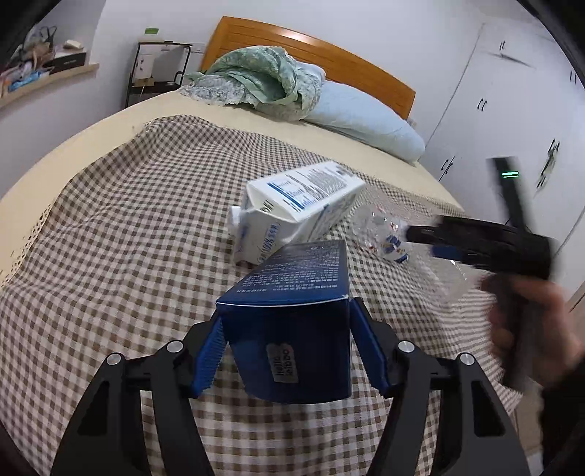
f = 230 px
What depth would a depth sensor at the camera report for the dark blue carton seen at (293,278) (centimetres)? Roughly is fine.
Answer:
12 centimeters
distance the wooden headboard seen at (329,55) and the point at (327,149)
Answer in centimetres. Roughly is fine.
Answer:
125 centimeters
Which one is closer to the lens, the white milk carton seen at (293,212) or the pale blue pillow seen at (366,117), in this image?
Answer:
The white milk carton
Now find how far the white milk carton seen at (293,212) is from the dark blue carton seen at (293,278). Answer in centimetres. Roughly is fine.
Answer:
9 centimeters
